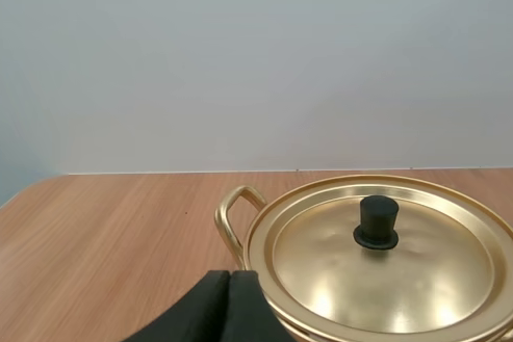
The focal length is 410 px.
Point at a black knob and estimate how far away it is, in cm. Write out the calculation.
Pixel: (378, 224)
Opposite edges: (375, 195), (375, 250)
Apparent span = 250 - 195 = 55 px
True span ≈ 3.2 cm
Depth = focal length · true span / apparent span = 410 · 3.2 / 55 = 23.9 cm
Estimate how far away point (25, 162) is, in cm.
51.4
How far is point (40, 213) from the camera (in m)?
0.439
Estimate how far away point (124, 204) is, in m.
0.448
